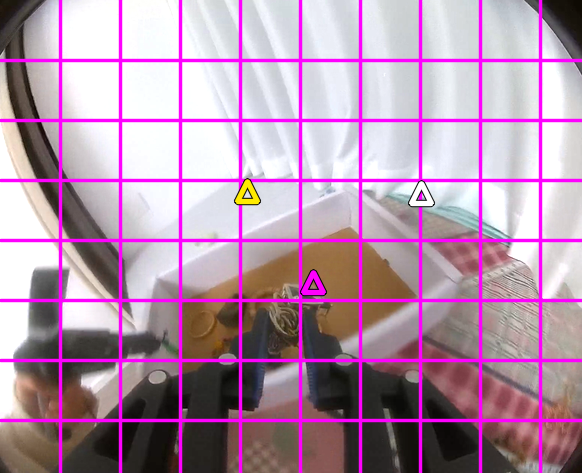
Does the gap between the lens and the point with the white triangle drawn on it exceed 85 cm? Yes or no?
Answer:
no
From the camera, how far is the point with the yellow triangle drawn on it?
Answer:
around 89.9 cm
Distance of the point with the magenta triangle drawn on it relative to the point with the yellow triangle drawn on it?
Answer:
around 58.3 cm
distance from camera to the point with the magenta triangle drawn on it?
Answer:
around 43.0 cm
